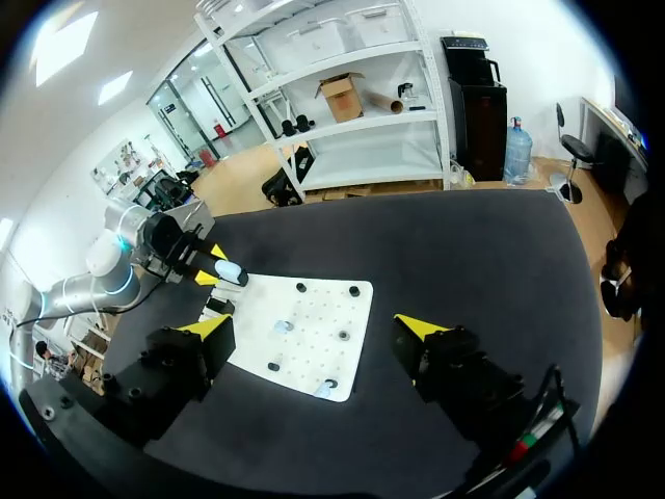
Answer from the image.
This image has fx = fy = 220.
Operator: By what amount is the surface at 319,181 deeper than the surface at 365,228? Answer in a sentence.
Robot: It's 1.296 meters deeper.
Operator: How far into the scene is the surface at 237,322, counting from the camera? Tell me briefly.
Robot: 0.321 meters from the camera.
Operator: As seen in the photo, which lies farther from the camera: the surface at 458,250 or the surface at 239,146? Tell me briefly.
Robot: The surface at 239,146.
